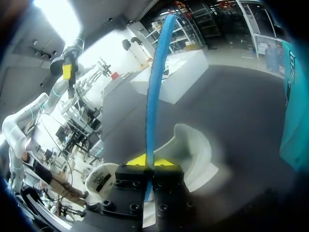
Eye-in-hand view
The point at column 140, row 65 is how far from the camera?
14.3 ft
The point at column 147, row 61 is how far from the camera?
14.5 ft
The point at column 167, row 109 is how far from the camera?
1.2 ft
The point at column 186, row 47 is how far from the camera?
7.9 ft
The point at column 143, row 166 is how far from the camera?
0.3 ft
The point at column 220, row 58 is how far from the camera?
6.0 ft
Can you tell how far the point at column 69, row 144 is from the camera?
4.8 ft
Between the point at column 186, row 47 and the point at column 147, row 61, what's the distance?
7.9 ft
